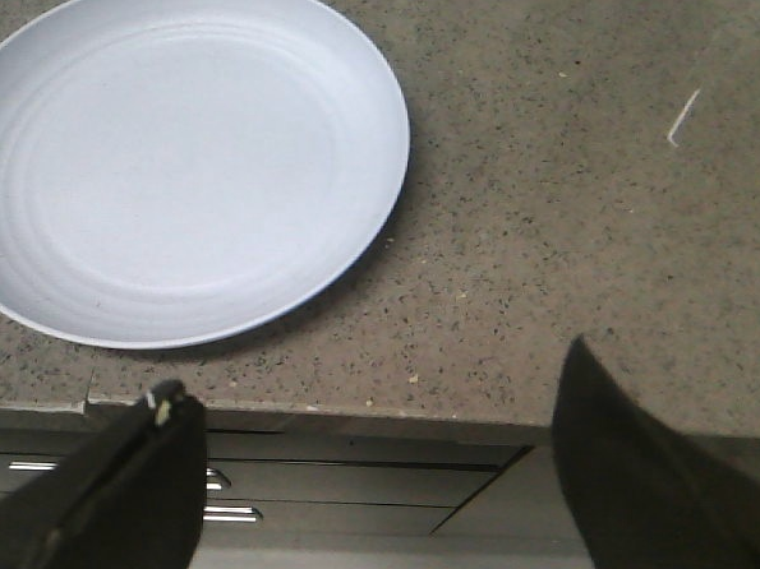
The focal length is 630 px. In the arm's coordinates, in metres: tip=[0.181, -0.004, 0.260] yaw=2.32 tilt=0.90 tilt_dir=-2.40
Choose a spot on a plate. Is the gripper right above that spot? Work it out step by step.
Plate: at (183, 146)
Spot straight below the gripper: (377, 532)
Offset right in the image ≈ -0.097 m
Offset up in the image ≈ 0.189 m
Image right, in the arm's axes = (cos(yaw), sin(yaw)) = (cos(2.32), sin(2.32)) = (-0.681, 0.732)
Image up, in the arm's axes = (-sin(yaw), cos(yaw)) = (-0.732, -0.681)
Move = offset right * image right + offset up * image up = -0.097 * (-0.681, 0.732) + 0.189 * (-0.732, -0.681) = (-0.072, -0.200) m
New position = tip + move = (0.181, -0.004) + (-0.072, -0.200) = (0.109, -0.204) m
Length of the move = sqrt((-0.072)^2 + (-0.200)^2) = 0.213 m
Lined up (within 0.02 m)? 0.213 >= 0.02, so no
